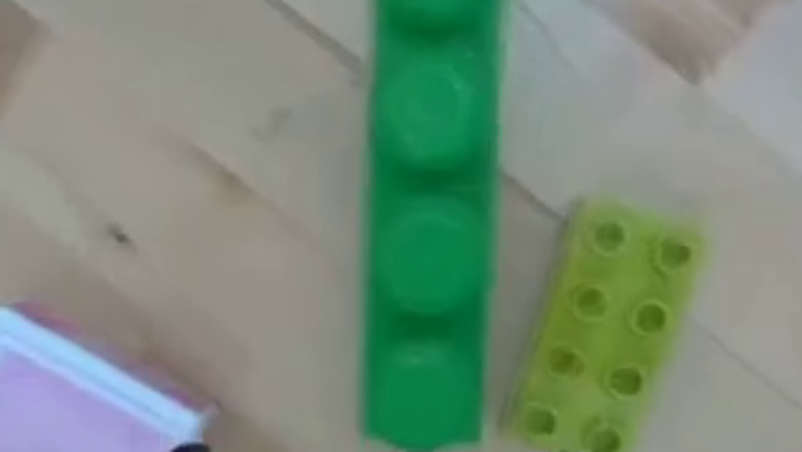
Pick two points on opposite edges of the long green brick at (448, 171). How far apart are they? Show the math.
Actual span: about 2.8 cm
Opposite edges: (368, 169), (492, 173)
Span in the image = sqrt((492 - 368)^2 + (173 - 169)^2) = 124 px
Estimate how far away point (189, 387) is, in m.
0.23
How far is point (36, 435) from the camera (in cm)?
22.4
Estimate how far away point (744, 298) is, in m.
0.21
